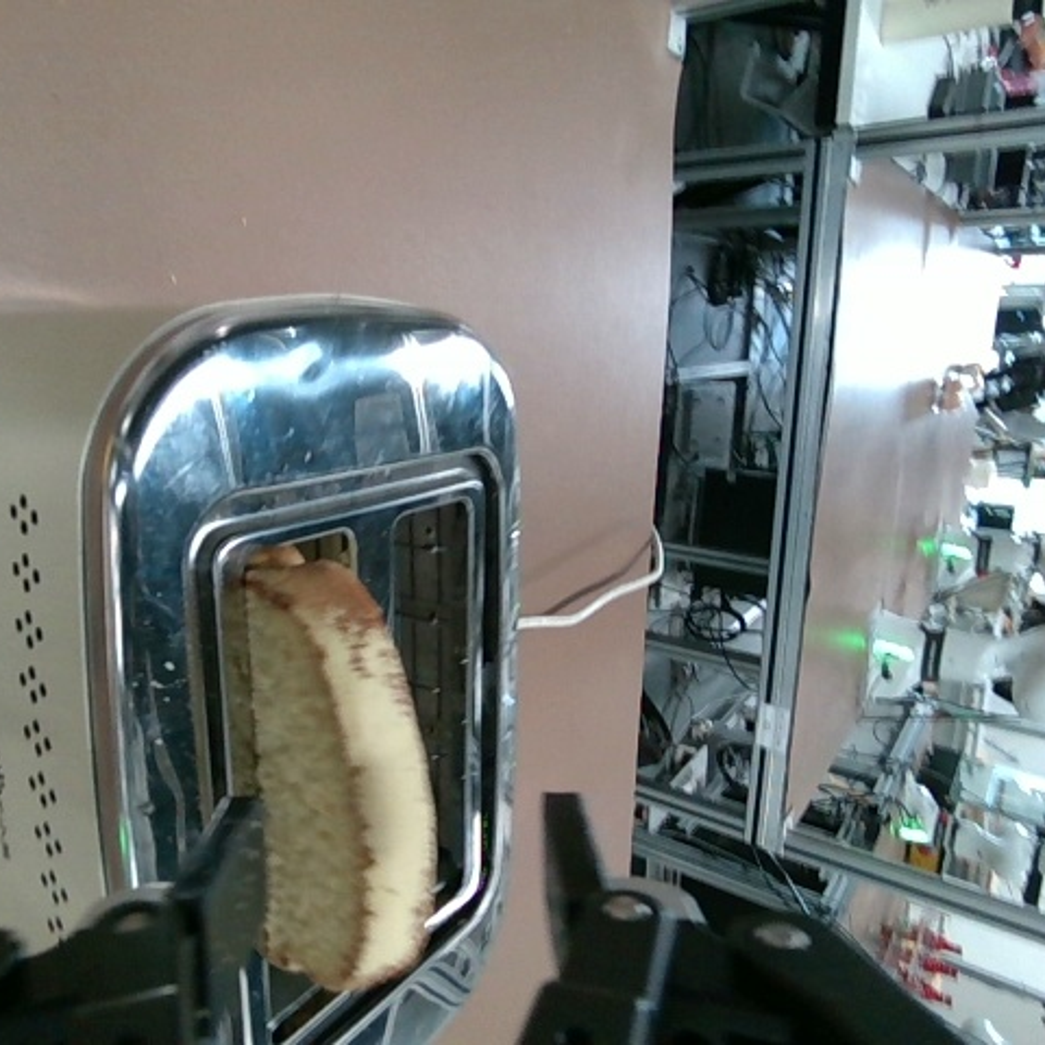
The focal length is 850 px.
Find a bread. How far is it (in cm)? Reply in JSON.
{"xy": [329, 763], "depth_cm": 17.6}
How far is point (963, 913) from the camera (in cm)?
137.8
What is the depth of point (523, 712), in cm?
67.2
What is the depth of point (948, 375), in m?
2.211
